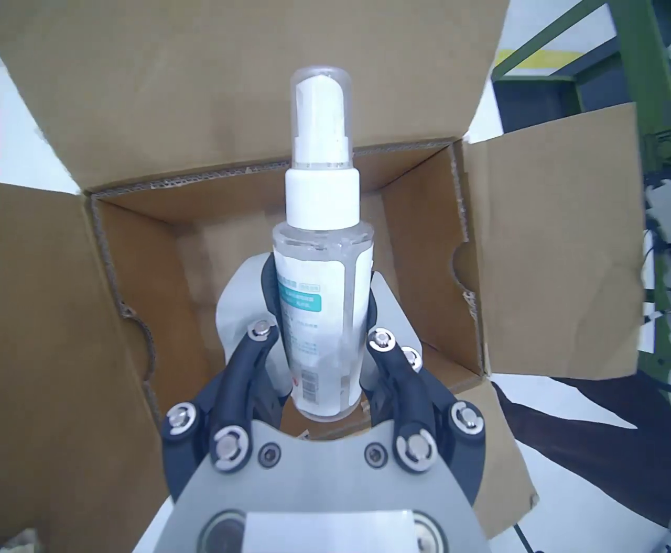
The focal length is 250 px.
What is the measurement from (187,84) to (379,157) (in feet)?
0.501

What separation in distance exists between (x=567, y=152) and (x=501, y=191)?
53mm

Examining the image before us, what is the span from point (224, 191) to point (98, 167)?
87 mm

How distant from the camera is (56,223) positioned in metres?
0.144

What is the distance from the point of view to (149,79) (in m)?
0.125

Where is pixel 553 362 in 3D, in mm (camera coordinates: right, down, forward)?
(211, 77, 220)

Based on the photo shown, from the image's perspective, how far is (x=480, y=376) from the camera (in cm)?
25.2

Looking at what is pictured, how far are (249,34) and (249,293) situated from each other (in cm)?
14.0

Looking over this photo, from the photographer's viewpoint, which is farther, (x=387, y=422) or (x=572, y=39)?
(x=572, y=39)

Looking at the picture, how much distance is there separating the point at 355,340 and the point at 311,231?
53mm

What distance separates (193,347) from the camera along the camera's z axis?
29.4 centimetres

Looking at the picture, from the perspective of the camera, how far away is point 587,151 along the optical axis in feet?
0.570

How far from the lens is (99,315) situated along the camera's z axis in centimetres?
16.6

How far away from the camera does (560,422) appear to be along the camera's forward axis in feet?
2.097

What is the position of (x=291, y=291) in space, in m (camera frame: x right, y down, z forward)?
(-0.014, 0.005, 0.104)

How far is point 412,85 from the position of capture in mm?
175

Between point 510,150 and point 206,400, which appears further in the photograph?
point 510,150

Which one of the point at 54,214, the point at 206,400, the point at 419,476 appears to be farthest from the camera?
the point at 54,214

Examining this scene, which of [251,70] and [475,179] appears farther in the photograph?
[475,179]

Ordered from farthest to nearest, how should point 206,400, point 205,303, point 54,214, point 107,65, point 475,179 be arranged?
point 205,303
point 475,179
point 54,214
point 107,65
point 206,400

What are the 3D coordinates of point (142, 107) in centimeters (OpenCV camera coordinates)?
(-10.4, -9.7, 13.4)

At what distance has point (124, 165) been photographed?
15.6 cm

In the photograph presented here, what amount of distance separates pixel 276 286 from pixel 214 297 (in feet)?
0.816
